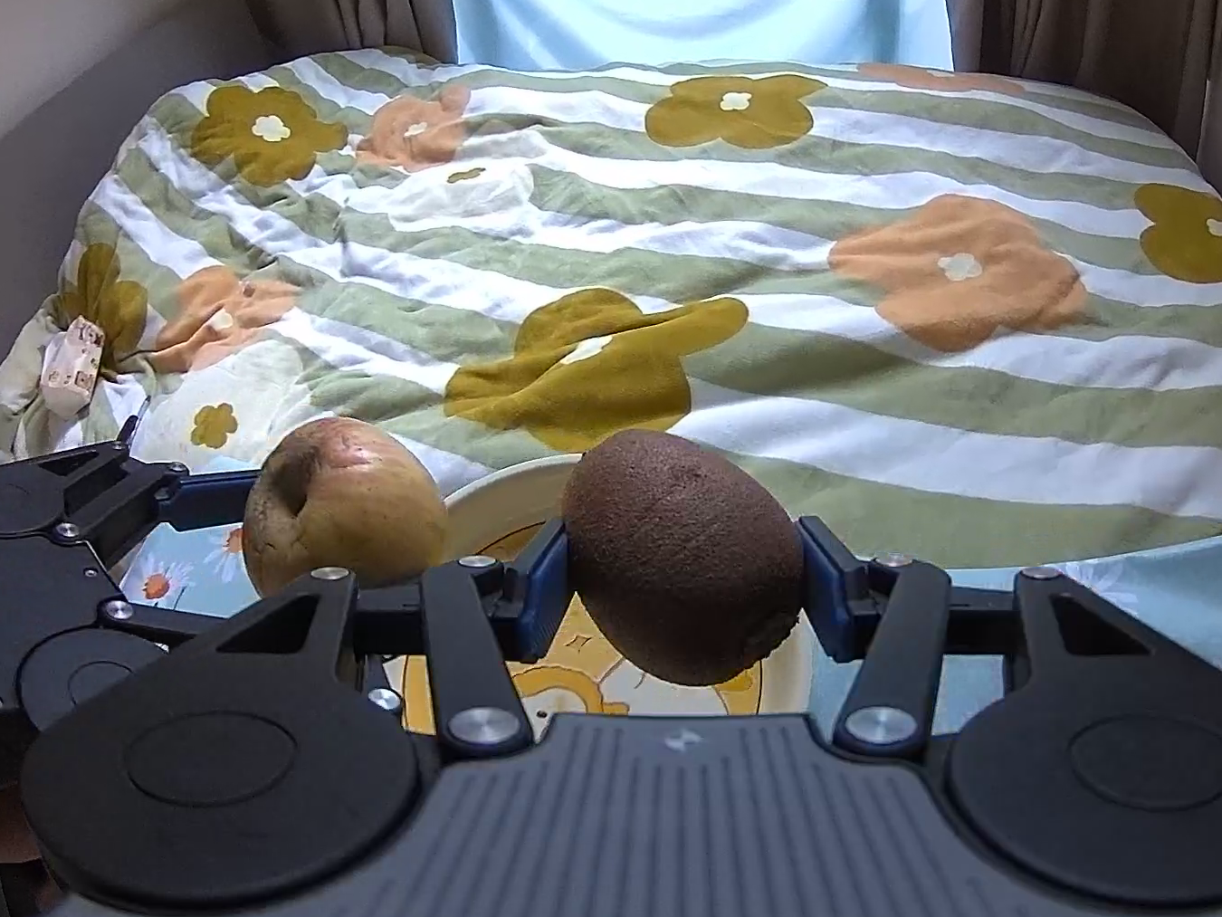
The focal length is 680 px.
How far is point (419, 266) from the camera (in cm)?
83.2
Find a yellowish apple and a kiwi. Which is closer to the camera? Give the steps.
Yellowish apple: pixel (337, 493), depth ~ 17.3 cm
Kiwi: pixel (683, 555), depth ~ 11.5 cm
Comparison: 11.5 < 17.3
Closer: kiwi
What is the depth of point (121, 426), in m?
0.691
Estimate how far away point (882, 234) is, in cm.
74.7
